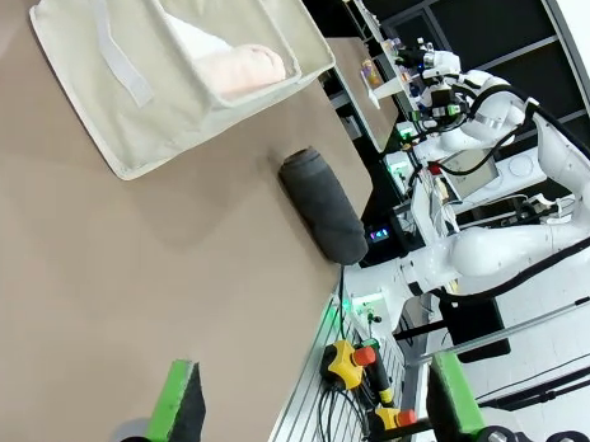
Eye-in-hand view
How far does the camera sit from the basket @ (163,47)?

361 millimeters.

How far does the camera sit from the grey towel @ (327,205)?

729 millimeters.

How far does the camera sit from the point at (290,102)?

922 millimeters.

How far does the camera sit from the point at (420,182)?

2473 millimeters.

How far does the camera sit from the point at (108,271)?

374 millimeters.

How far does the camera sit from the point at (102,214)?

392 millimeters.

